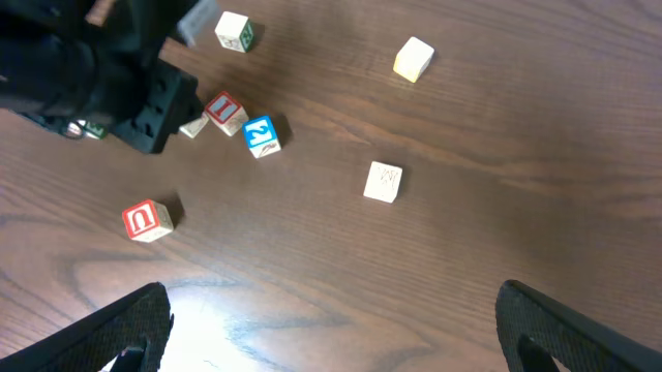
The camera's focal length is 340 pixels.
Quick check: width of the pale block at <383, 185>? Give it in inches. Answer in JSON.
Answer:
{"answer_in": 1.2}
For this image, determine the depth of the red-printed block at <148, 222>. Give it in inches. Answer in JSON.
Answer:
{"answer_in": 12.6}
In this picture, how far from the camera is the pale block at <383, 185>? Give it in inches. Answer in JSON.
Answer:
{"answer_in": 12.7}
